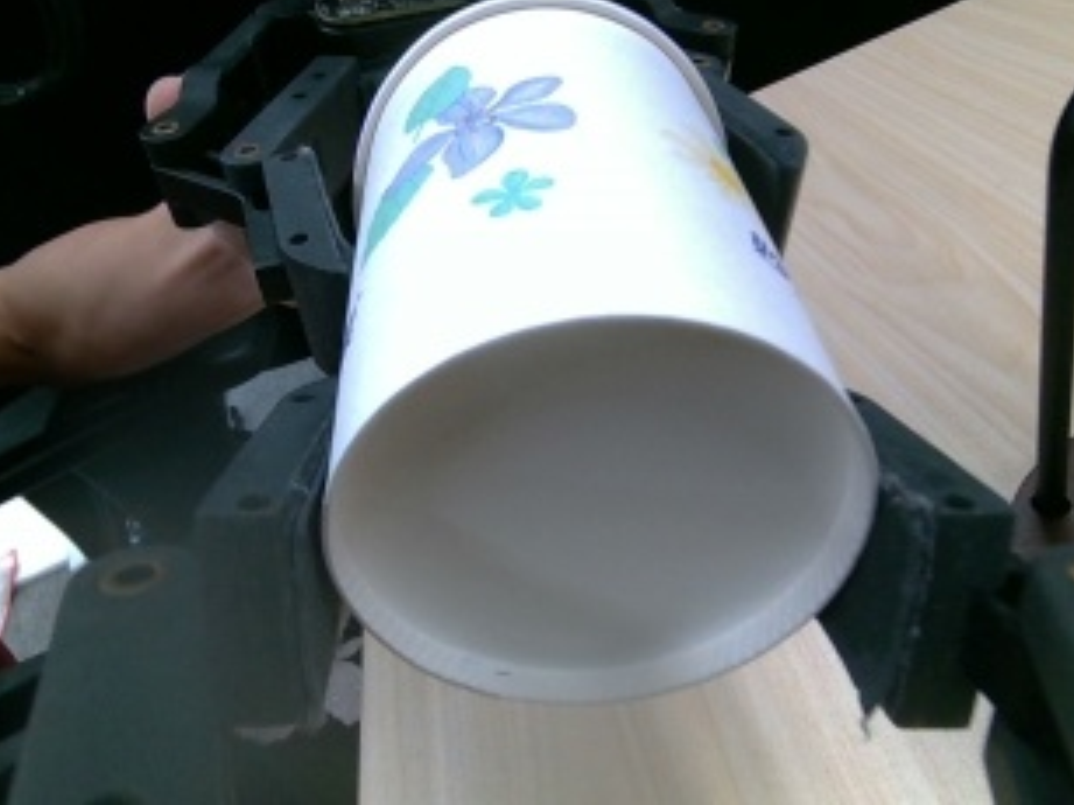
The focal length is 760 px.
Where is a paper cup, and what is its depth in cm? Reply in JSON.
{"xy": [599, 491], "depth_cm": 7.2}
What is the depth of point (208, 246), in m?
0.375
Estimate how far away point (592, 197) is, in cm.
7.3
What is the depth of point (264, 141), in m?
0.138
